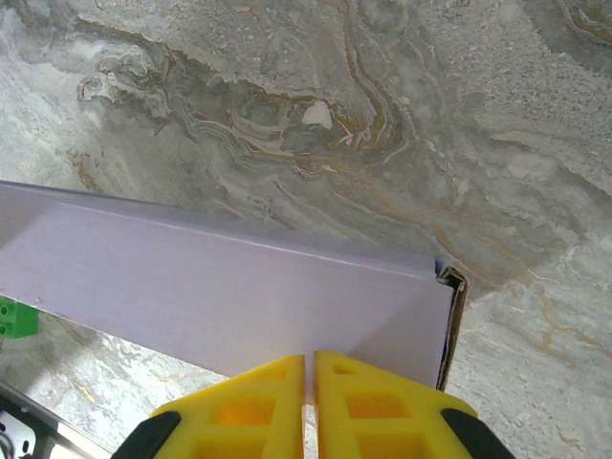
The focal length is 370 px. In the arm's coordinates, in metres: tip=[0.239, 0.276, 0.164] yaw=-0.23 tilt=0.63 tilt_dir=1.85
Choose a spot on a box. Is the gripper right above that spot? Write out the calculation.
Box: pixel (228, 296)
Where the gripper would land: (391, 307)
Offset right in the picture ≈ -0.026 m
Offset up in the picture ≈ 0.018 m
Picture right, in the arm's axes = (cos(yaw), sin(yaw)) = (cos(-0.23), sin(-0.23)) = (0.974, -0.228)
Picture up, in the arm's axes = (-sin(yaw), cos(yaw)) = (0.228, 0.974)
Move = offset right · picture right + offset up · picture up = -0.026 · (0.974, -0.228) + 0.018 · (0.228, 0.974) = (-0.021, 0.023) m
Goal = tip + move = (0.239, 0.276) + (-0.021, 0.023) = (0.218, 0.299) m
Distance to move = √((-0.021)² + 0.023²) = 0.031 m
Lined up (within 0.02 m)? 0.031 ≥ 0.02, so no
